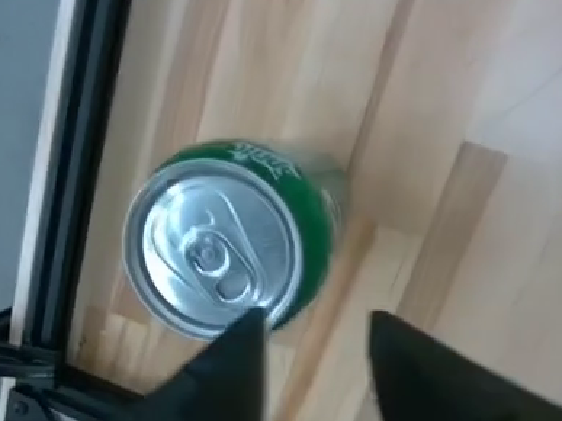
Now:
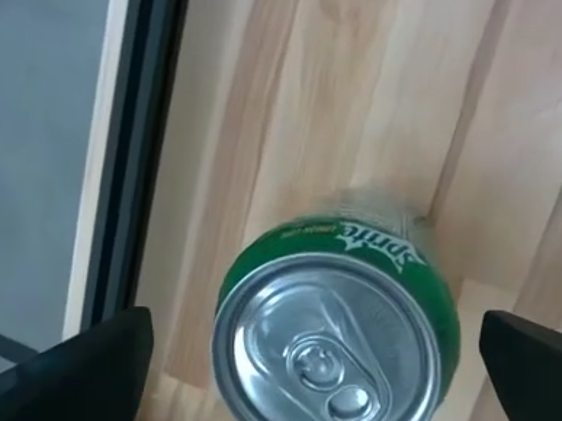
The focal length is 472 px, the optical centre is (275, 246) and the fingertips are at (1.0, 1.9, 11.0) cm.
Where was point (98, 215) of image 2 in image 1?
[53, 143]
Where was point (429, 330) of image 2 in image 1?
[294, 227]
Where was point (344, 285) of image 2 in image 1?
[232, 189]
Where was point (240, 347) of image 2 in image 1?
[147, 238]
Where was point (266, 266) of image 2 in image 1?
[170, 171]
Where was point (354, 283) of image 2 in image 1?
[240, 189]
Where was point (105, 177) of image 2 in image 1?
[60, 113]
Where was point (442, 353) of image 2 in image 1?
[305, 247]
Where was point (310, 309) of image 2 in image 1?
[202, 207]
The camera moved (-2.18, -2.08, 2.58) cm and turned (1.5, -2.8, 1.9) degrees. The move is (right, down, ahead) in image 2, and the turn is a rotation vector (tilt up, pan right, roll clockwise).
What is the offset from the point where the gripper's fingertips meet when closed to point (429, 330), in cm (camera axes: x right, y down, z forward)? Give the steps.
In image 1: (294, 227)
Lens distortion: small
Corrected for the turn = (294, 227) rotated by (-1.5, 2.8, -1.9) degrees = (317, 238)
Parallax in x = 317 - 429 = -112 px
Pixels from centre = 317 - 275 = 42 px
Depth = (focal length × move right - pixels from centre × move ahead) / parallax = (472 × (-2.18) - 42 × 2.58) / (-112) = (-1028.96 - 108.36) / (-112) = -1137.32 / (-112) = 10.2 cm
Right of the camera = (x - centre x) × depth / focal length = (429 - 275) × 10.2 / 472 = 3.3 cm
Down from the camera = (y - centre y) × depth / focal length = (330 - 246) × 10.2 / 472 = 1.8 cm
From the fingertips = (right, down, depth) - fingertips = (3.3, 1.8, 10.2) - (1.0, 1.9, 11.0) = (2.3, -0.1, -0.8) cm
Would the fingertips close on that exact spot? maybe
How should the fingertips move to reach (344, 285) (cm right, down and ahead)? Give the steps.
In image 1: (232, 189)
Lens distortion: small
Corrected for the turn = (232, 189) rotated by (-1.5, 2.8, -1.9) degrees = (254, 203)
Parallax in x = 254 - 344 = -90 px
Pixels from centre = 254 - 275 = -21 px
Depth = (focal length × move right - pixels from centre × move ahead) / parallax = (472 × (-2.18) - (-21) × 2.58) / (-90) = (-1028.96 - (-54.18)) / (-90) = -974.78 / (-90) = 10.8 cm
Right of the camera = (x - centre x) × depth / focal length = (344 - 275) × 10.8 / 472 = 1.6 cm
Down from the camera = (y - centre y) × depth / focal length = (285 - 246) × 10.8 / 472 = 0.9 cm
From the fingertips = (right, down, depth) - fingertips = (1.6, 0.9, 10.8) - (1.0, 1.9, 11.0) = (0.6, -1.0, -0.2) cm
Would the fingertips close on that exact spot? maybe
